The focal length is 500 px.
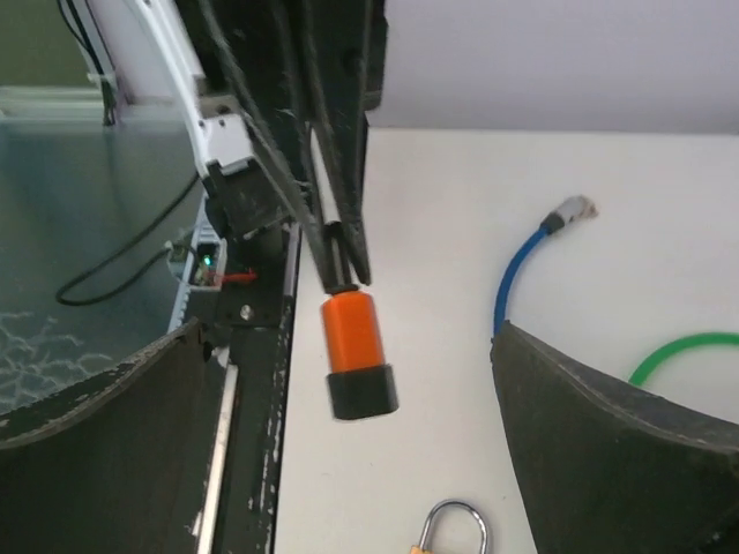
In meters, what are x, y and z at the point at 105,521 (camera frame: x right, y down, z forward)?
(-0.046, 0.042, 0.084)

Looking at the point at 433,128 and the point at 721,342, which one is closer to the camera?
the point at 721,342

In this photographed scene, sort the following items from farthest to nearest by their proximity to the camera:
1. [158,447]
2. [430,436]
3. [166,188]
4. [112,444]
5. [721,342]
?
[166,188] > [721,342] > [430,436] > [158,447] > [112,444]

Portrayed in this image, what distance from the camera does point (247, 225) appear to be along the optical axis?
1.560 ft

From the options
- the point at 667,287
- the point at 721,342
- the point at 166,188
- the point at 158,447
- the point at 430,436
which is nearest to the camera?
the point at 158,447

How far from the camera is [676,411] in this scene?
0.285ft

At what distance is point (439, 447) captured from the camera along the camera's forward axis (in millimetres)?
467

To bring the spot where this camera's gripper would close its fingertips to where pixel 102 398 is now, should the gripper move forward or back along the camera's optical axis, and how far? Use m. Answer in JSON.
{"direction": "back", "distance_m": 0.062}

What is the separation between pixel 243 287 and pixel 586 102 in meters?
0.602

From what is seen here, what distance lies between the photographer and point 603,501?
0.272 ft

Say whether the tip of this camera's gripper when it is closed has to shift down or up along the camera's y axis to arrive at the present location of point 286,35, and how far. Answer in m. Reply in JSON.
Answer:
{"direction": "up", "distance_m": 0.090}

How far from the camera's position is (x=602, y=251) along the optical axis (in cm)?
61.4

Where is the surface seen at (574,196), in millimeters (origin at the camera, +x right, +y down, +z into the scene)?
(262, -103, 645)

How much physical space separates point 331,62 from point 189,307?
1.446 feet

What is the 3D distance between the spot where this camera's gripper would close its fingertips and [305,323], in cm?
39.8

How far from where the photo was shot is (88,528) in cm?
7.9

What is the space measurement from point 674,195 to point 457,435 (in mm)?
465

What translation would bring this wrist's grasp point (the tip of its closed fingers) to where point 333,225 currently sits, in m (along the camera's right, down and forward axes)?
(-0.007, -0.035, 0.029)

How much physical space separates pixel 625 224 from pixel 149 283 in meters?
0.588

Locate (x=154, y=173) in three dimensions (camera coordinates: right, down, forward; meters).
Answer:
(-0.294, -0.141, 0.668)

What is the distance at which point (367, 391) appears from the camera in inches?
6.28

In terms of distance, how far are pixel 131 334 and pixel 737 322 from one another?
66.4 cm

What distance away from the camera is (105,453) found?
0.084 metres

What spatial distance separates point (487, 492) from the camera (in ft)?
1.460

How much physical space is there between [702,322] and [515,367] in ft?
1.796

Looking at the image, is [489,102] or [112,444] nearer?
[112,444]
